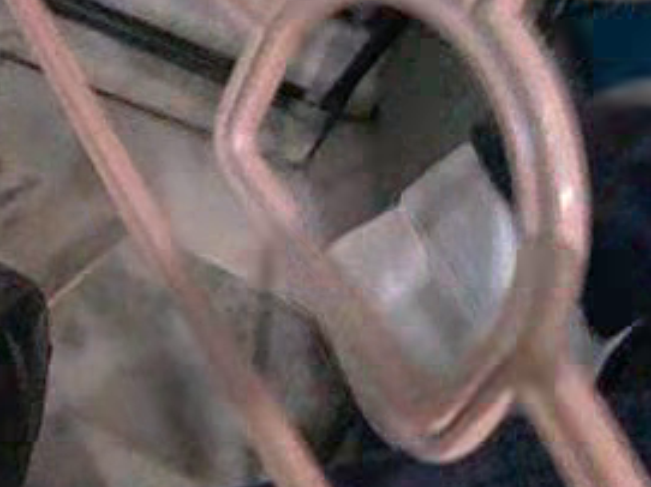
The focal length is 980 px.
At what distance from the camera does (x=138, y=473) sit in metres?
0.933

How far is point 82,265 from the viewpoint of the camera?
1074 millimetres

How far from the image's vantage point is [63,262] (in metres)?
1.044

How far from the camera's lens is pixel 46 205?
1.060 meters
